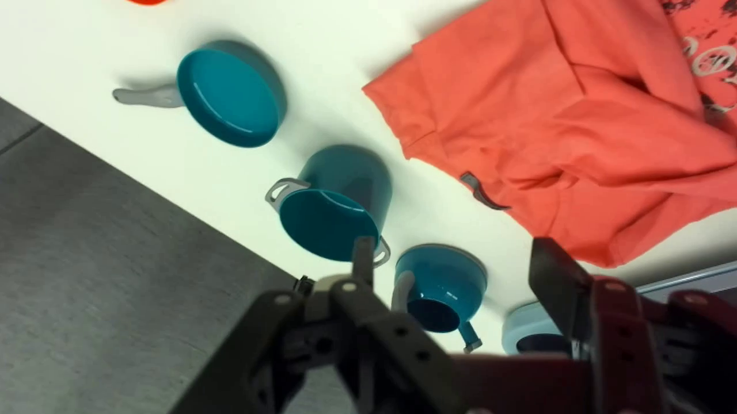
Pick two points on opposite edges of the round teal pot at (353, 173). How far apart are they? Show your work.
Actual size ~ 13.1 cm
Edges: (267, 202), (388, 206)
Size in the image = sqrt((388 - 267)**2 + (206 - 202)**2) = 121 px
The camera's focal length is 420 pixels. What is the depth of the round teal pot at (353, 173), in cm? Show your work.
Distance = focal length * actual size / size in the image = 420 * 13.1 / 121 = 45.5 cm
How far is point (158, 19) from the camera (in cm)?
42.3
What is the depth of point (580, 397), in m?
0.084
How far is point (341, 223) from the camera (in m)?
0.510
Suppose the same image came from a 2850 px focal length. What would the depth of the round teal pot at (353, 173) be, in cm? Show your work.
Distance = focal length * actual size / size in the image = 2850 * 13.1 / 121 = 308.6 cm
